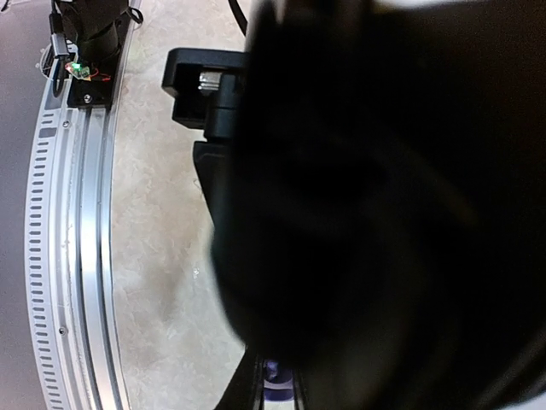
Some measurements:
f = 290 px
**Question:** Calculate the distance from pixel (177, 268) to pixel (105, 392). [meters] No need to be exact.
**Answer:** Roughly 0.20 m

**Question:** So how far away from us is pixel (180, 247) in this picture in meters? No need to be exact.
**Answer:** Roughly 0.35 m

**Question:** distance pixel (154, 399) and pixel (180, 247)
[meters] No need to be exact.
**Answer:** Roughly 0.21 m

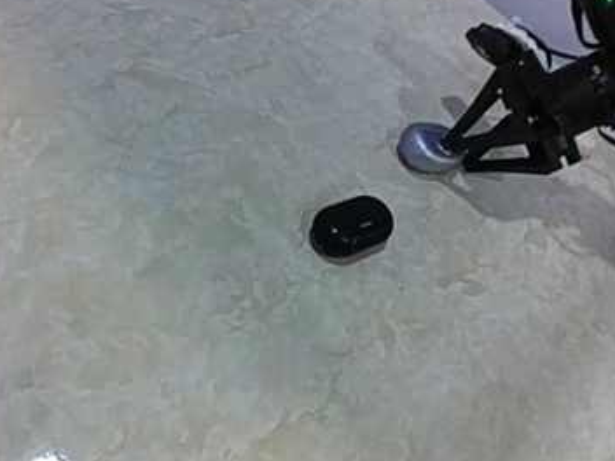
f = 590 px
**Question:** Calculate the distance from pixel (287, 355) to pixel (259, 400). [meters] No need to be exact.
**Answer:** Roughly 0.04 m

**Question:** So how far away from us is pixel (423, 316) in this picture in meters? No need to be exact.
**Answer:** Roughly 0.42 m

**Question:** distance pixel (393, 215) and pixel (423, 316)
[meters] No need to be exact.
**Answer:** Roughly 0.09 m

